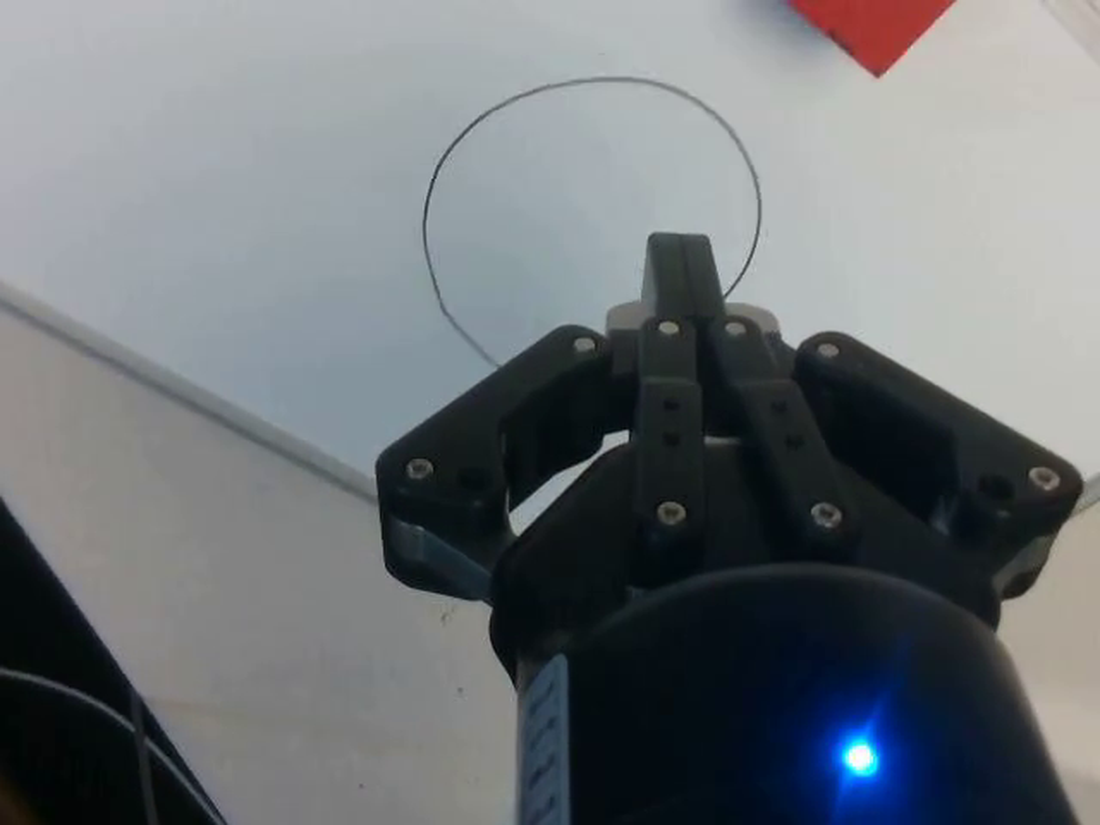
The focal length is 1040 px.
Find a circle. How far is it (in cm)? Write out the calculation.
Position in the image: (543, 207)
Opposite edges: (424, 254), (747, 155)
Span in the image = sqrt((747 - 424)^2 + (254 - 155)^2) = 338 px
Physical span: about 14.3 cm
Distance from the camera = focal length * physical span / span in the image = 1040 * 14.3 / 338 = 44.0 cm
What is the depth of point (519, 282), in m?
0.463
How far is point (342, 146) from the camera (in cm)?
42.5
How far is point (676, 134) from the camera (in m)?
0.413
